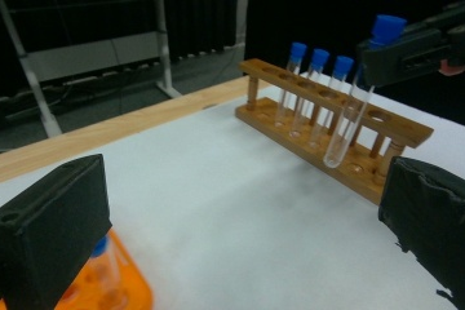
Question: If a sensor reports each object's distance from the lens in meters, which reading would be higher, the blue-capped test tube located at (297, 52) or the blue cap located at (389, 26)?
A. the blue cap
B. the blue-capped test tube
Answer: B.

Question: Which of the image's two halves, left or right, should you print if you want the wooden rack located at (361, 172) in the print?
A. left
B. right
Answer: B.

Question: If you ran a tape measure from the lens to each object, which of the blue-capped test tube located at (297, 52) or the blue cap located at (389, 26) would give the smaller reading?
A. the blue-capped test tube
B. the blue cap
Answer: B.

